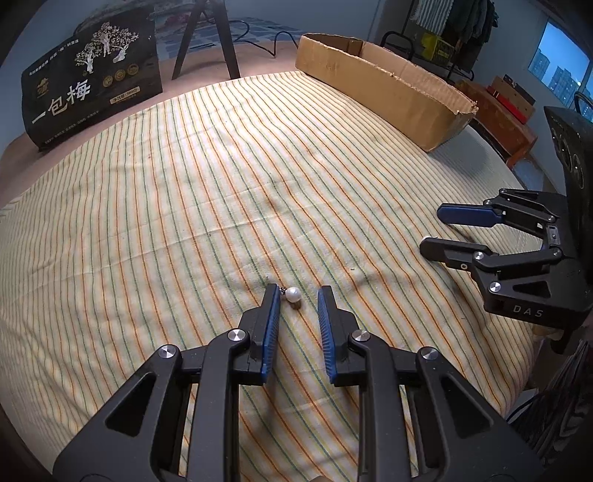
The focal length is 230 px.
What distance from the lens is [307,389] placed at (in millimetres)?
100

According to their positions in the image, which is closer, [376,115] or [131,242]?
[131,242]

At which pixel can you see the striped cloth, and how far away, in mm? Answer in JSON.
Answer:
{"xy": [185, 185], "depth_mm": 153}

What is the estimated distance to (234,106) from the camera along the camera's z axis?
0.712 feet

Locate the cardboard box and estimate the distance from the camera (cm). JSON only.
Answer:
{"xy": [389, 89], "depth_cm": 20.6}

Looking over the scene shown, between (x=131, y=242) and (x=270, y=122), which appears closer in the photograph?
(x=131, y=242)

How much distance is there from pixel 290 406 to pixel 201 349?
0.197ft

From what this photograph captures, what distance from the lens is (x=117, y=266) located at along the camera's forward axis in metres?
0.12

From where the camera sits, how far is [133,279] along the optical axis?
0.11 meters

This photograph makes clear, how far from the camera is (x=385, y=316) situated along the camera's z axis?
126 mm

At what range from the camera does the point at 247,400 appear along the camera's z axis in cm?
9.3

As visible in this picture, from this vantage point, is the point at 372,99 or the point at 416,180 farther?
the point at 372,99

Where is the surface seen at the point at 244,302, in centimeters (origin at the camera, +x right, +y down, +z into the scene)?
(-2.9, 3.8, 11.9)

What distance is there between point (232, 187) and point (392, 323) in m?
0.14

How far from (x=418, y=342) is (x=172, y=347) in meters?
0.14

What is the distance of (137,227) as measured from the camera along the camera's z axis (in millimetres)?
131

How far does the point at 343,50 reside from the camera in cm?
31.9

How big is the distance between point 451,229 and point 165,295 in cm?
22.5

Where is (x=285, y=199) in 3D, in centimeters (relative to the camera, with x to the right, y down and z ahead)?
(-0.8, -2.4, 15.9)
